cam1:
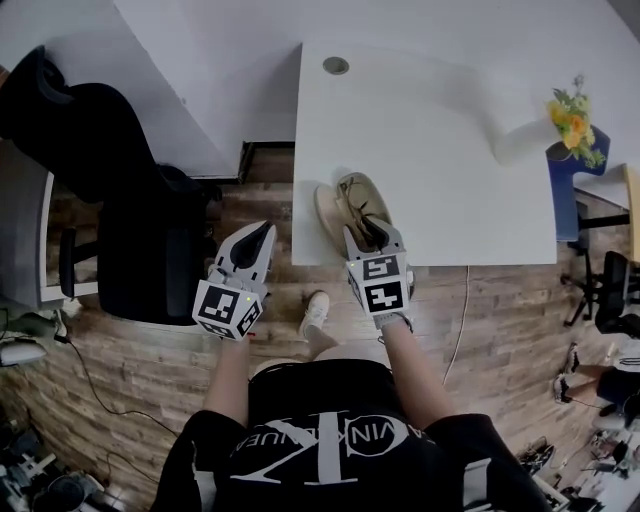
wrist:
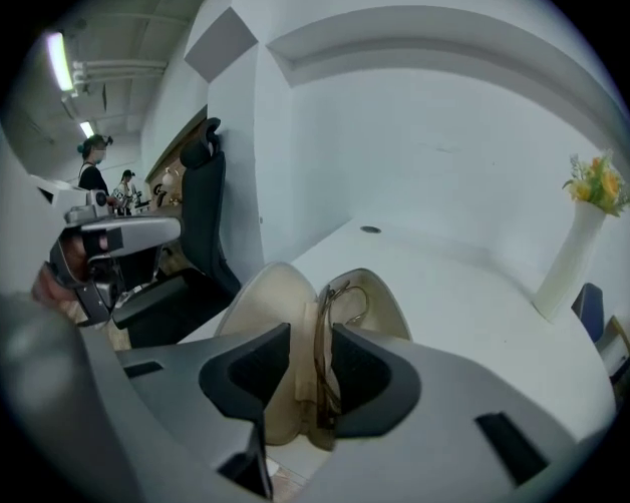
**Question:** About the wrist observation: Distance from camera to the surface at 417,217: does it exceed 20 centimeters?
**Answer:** Yes

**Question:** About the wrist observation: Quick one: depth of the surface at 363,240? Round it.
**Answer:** 40 centimeters

